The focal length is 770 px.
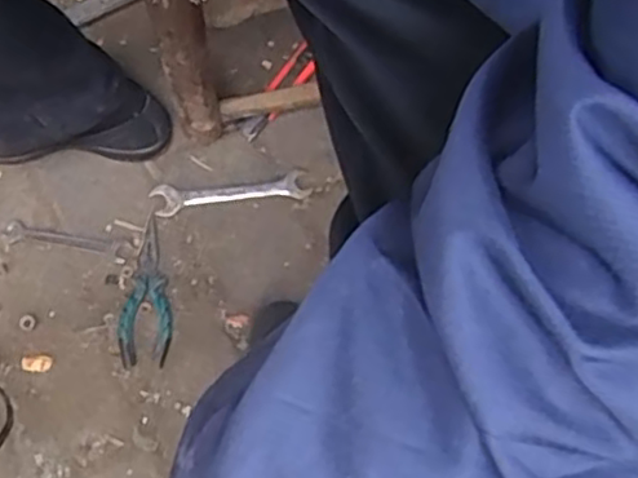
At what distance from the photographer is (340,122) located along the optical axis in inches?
17.71

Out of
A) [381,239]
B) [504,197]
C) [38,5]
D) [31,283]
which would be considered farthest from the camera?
[31,283]

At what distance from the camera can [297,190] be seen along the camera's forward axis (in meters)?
0.881

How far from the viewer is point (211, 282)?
0.845 metres

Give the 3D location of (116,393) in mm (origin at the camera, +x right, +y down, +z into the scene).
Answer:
(-213, 163, 807)

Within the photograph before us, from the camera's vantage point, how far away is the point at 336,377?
0.891 ft

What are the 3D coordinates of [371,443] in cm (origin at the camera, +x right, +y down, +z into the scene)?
(1.6, 6.6, 26.0)

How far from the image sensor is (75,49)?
0.680m

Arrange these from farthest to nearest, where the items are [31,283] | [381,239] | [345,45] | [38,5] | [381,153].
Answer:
[31,283] → [38,5] → [345,45] → [381,153] → [381,239]

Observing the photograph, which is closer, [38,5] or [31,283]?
[38,5]

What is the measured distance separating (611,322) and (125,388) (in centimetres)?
65.3

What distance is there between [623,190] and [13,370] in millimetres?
726

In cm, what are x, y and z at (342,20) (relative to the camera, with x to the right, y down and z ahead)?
(1.4, -12.9, 45.4)

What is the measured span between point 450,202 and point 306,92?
2.089 ft

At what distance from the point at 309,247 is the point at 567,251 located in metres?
0.631

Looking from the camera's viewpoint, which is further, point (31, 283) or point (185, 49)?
point (31, 283)

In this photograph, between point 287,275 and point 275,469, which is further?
point 287,275

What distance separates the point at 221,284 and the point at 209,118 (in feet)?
0.597

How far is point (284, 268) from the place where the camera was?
864 millimetres

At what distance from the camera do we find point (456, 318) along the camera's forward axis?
0.808ft

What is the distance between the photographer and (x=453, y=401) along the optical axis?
25.4 cm

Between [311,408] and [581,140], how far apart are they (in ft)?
0.402

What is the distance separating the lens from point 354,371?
27.0 centimetres
